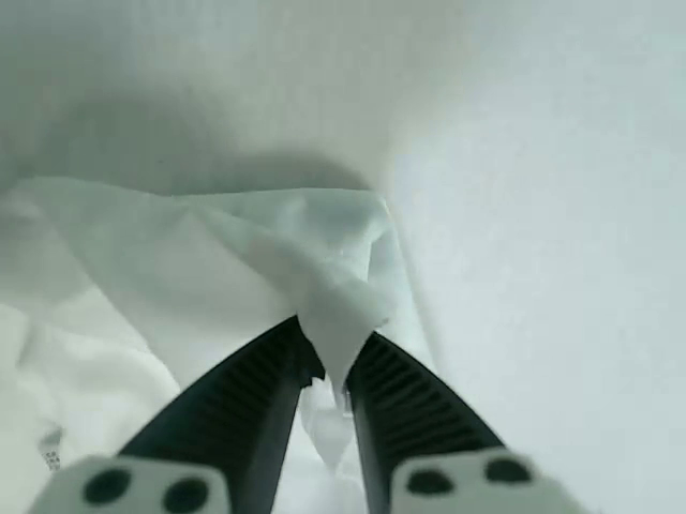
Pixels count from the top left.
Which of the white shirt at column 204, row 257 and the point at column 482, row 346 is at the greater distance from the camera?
point at column 482, row 346
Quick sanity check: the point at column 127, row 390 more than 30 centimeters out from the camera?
no
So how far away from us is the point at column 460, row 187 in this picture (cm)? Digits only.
16.4
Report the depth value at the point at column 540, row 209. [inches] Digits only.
6.7
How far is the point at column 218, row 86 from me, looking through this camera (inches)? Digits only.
5.7
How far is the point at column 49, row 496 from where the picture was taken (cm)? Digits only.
6.8
